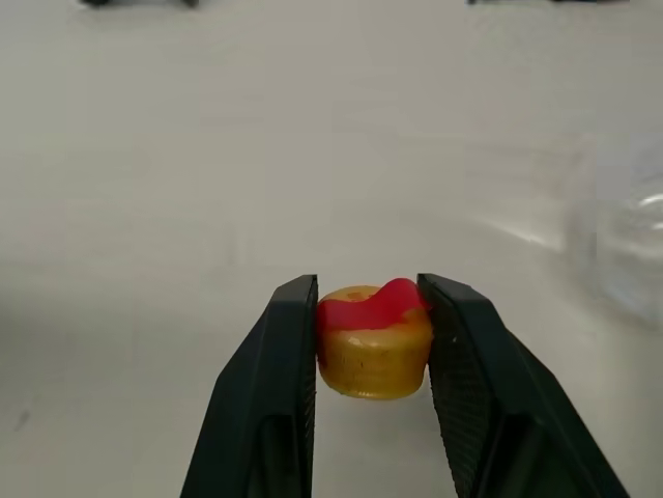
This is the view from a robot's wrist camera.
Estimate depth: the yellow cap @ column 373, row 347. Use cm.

roughly 7.8 cm

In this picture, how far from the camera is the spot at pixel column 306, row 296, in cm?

roughly 8.2 cm

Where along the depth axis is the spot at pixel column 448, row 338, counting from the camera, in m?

roughly 0.078 m

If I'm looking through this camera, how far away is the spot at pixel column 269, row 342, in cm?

roughly 6.9 cm

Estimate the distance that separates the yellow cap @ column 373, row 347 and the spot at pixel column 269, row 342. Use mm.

roughly 21 mm

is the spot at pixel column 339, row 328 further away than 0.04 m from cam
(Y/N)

Y

